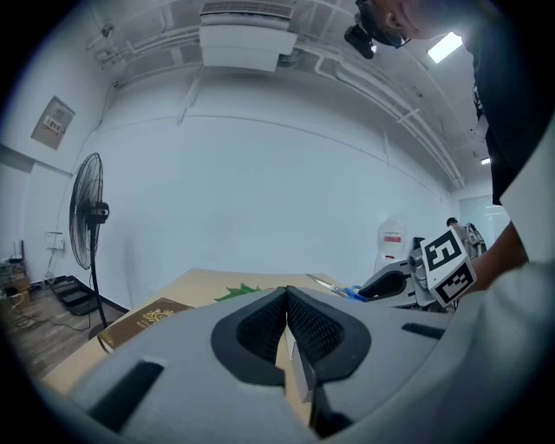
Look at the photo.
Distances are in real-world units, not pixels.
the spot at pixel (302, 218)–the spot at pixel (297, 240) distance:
7.4 inches.
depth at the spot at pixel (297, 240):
41.4 inches.
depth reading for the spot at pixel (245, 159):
39.4 inches.
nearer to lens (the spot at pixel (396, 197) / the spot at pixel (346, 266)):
The spot at pixel (346, 266).
